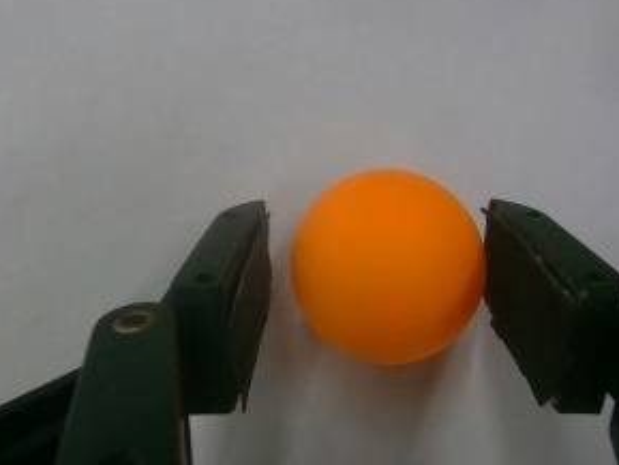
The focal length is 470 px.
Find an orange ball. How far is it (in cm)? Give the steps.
Pixel: (388, 249)
Edges: (292, 266), (485, 266)
Apparent size = 485 - 292 = 193 px
True size ≈ 3.5 cm
Distance = focal length × true size / apparent size = 470 × 3.5 / 193 = 8.5 cm
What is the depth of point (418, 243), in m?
0.09
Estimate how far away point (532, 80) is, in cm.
16.2
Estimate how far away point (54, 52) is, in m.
0.15
